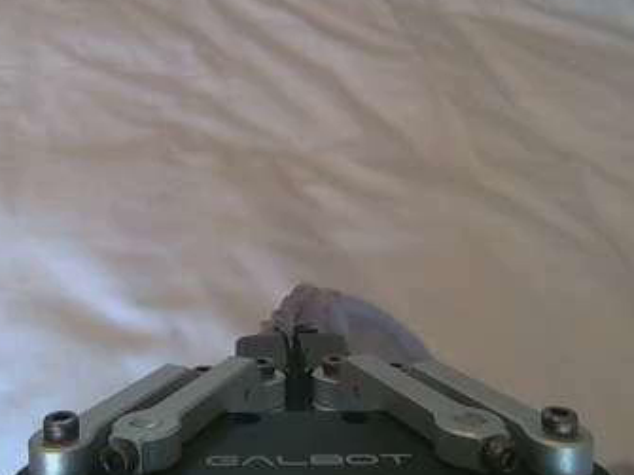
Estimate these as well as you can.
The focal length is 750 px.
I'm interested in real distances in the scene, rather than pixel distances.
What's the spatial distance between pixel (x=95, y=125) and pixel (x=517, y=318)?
About 33.5 centimeters apart.
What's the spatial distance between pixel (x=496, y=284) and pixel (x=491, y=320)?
About 3.1 centimeters apart.
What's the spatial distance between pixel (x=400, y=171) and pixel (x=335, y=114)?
About 9.2 centimeters apart.
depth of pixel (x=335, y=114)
Depth: 62.2 centimeters.
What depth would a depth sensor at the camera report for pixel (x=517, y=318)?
About 46.3 centimeters from the camera.
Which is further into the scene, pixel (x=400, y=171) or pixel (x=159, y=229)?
Pixel (x=400, y=171), by depth.
